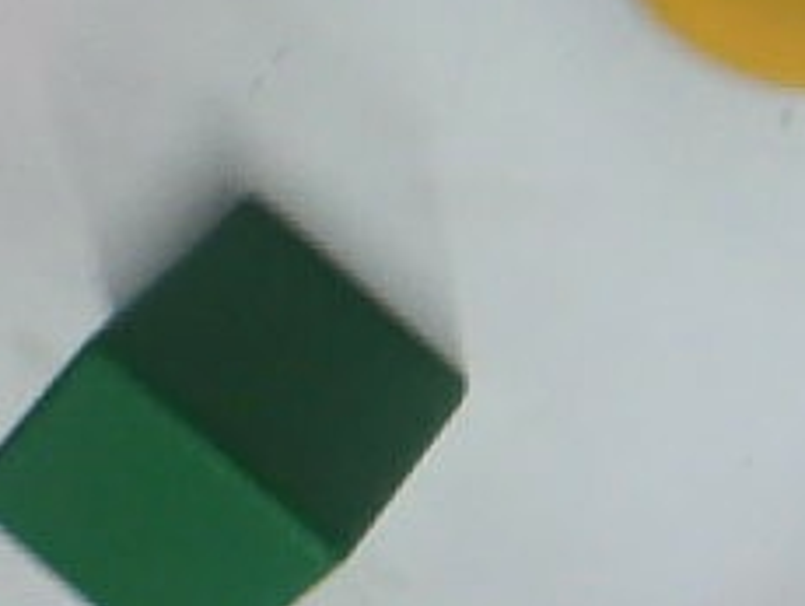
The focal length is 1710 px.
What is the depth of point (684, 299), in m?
0.255
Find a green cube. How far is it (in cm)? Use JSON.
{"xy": [215, 450], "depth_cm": 24.1}
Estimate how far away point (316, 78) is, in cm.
25.9
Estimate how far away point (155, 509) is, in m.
0.250
